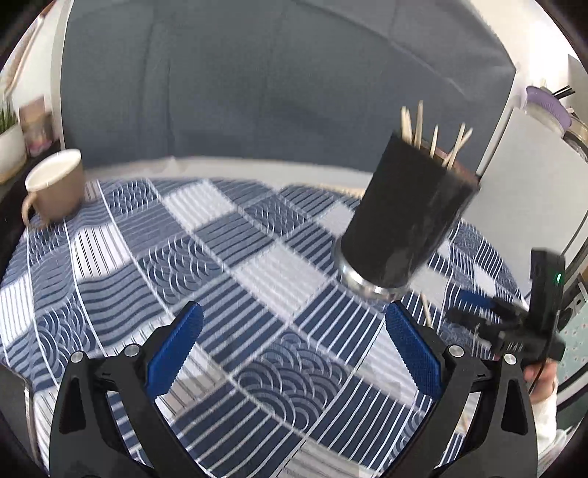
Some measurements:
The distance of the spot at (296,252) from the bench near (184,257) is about 12.5 cm.
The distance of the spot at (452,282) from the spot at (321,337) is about 25.9 cm.
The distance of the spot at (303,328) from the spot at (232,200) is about 19.4 cm.
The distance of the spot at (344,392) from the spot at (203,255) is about 18.8 cm.
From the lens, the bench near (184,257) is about 21.1 cm away.
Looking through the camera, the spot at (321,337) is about 18.9 cm away.
